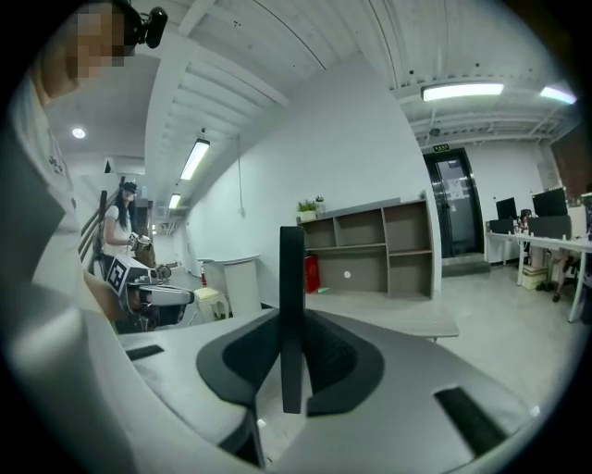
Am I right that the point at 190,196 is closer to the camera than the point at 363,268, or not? no
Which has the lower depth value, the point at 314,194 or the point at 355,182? point at 355,182
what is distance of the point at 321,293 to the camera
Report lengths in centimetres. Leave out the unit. 98.4
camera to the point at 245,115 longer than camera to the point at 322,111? yes
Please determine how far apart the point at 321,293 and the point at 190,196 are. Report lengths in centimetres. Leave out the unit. 434.3
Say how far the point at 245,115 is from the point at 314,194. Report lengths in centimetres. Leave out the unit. 156.8
